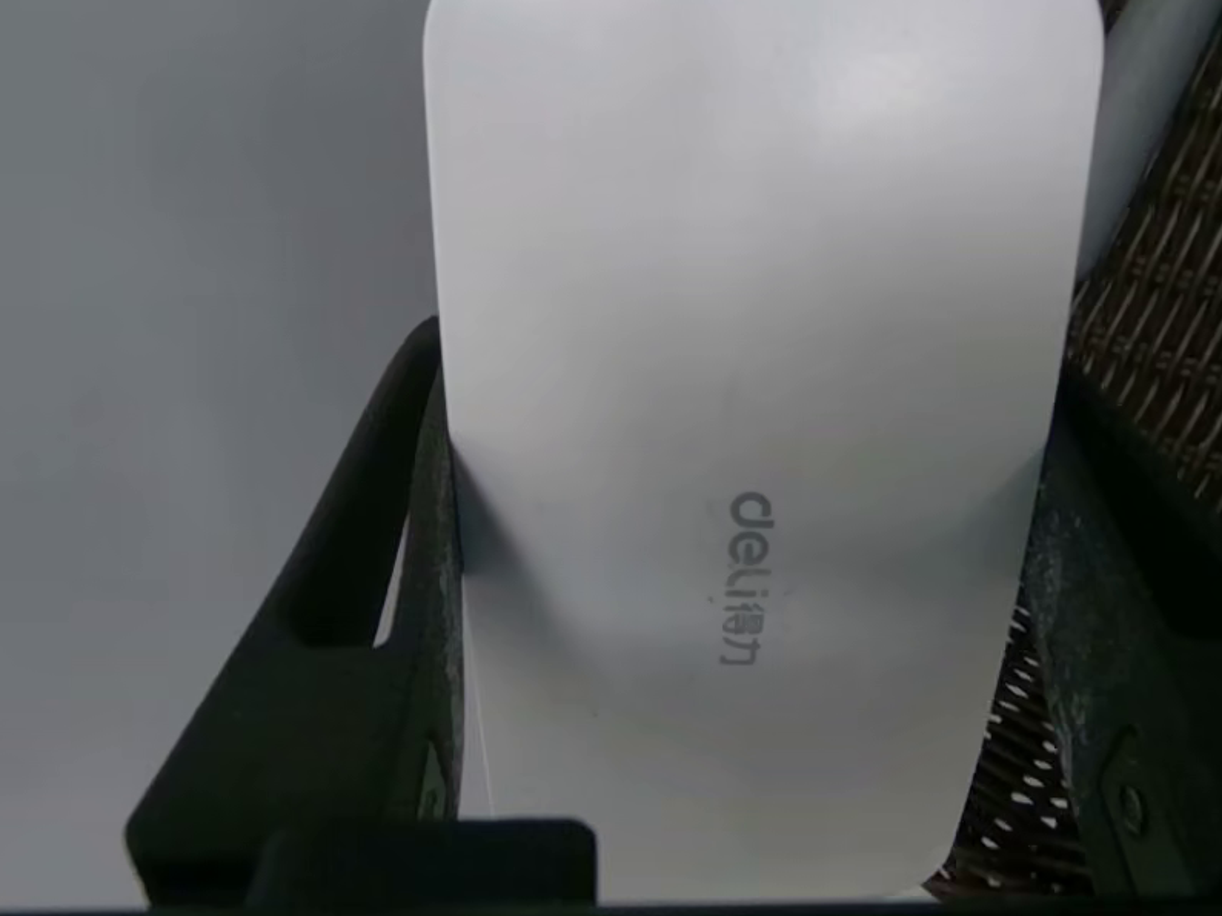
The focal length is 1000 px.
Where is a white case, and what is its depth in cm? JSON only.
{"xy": [766, 69], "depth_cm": 9.2}
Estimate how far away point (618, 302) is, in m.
0.101
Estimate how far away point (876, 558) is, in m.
0.113
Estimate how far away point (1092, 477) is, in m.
0.103
